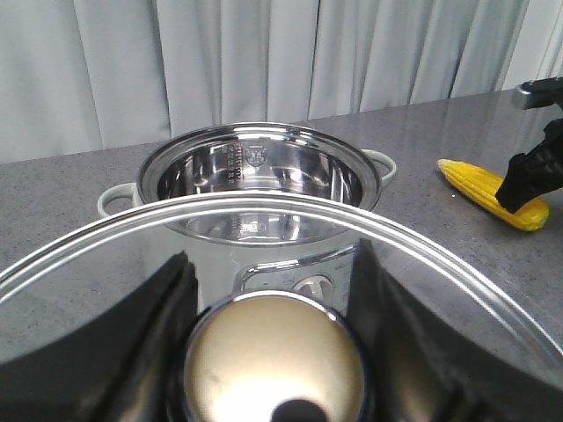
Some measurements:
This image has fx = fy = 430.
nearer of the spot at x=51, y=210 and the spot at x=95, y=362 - The spot at x=95, y=362
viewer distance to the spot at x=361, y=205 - 38.8 cm
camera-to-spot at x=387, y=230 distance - 18.3 cm
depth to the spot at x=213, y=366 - 9.1 cm
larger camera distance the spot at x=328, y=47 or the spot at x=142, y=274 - The spot at x=328, y=47
